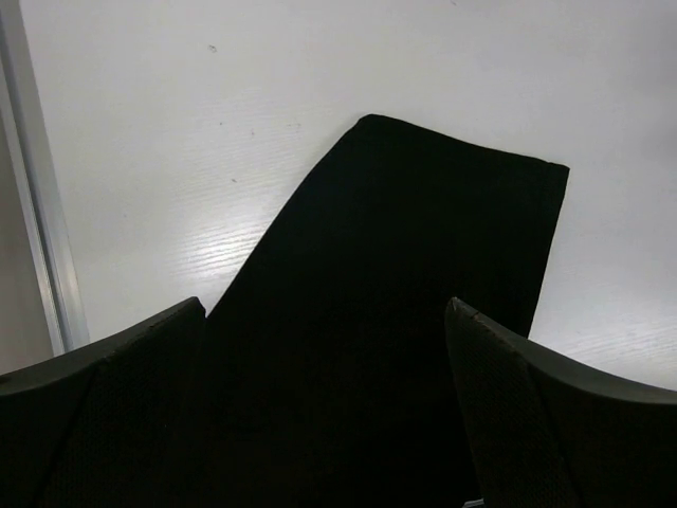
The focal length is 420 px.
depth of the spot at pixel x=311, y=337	34.8cm
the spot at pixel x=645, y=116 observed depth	36.5cm
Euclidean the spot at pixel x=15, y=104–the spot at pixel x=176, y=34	15.6cm
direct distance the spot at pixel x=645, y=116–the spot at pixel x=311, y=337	35.3cm
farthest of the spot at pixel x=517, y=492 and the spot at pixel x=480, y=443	the spot at pixel x=480, y=443
